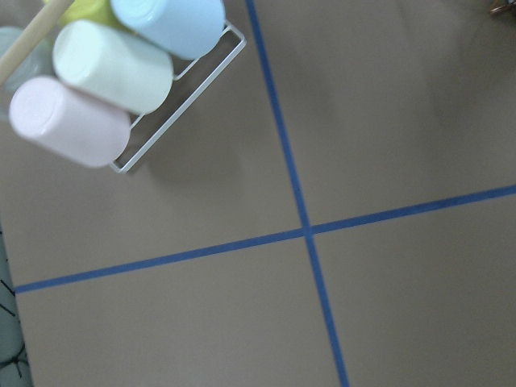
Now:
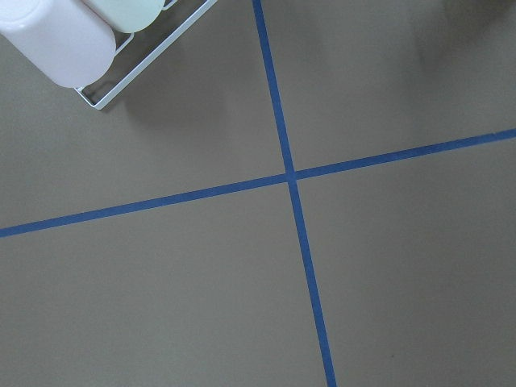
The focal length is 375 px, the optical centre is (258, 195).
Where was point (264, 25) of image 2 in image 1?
[276, 82]
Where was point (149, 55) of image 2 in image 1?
[167, 120]
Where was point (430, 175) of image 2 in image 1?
[453, 227]
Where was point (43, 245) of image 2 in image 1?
[83, 297]
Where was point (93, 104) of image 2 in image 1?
[120, 167]
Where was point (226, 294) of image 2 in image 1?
[248, 346]
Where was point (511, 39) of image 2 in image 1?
out of view
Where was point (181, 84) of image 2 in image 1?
[199, 144]
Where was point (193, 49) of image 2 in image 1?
[209, 110]
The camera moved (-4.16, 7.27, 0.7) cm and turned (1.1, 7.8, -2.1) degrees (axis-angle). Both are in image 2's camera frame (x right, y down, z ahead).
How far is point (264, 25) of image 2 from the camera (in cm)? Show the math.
In image 1: (276, 82)
Lens distortion: small
With the camera's turn undone = (276, 82) rotated by (-1.1, -7.8, 2.1) degrees = (229, 89)
Shift in y = 89 − 25 = 64 px
Pixels from centre = 89 − 195 = -106 px
Depth = (focal length × move down − pixels from centre × move ahead) ÷ shift = (375 × 7.27 − (-106) × 0.7) ÷ 64 = (2726.25 − (-74.2)) ÷ 64 = 2800.45 ÷ 64 = 43.8 cm
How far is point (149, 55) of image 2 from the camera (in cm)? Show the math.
In image 1: (167, 120)
Lens distortion: small
With the camera's turn undone = (167, 120) rotated by (-1.1, -7.8, 2.1) degrees = (114, 120)
Shift in y = 120 − 55 = 65 px
Pixels from centre = 120 − 195 = -75 px
Depth = (focal length × move down − pixels from centre × move ahead) ÷ shift = (375 × 7.27 − (-75) × 0.7) ÷ 65 = (2726.25 − (-52.5)) ÷ 65 = 2778.75 ÷ 65 = 42.8 cm
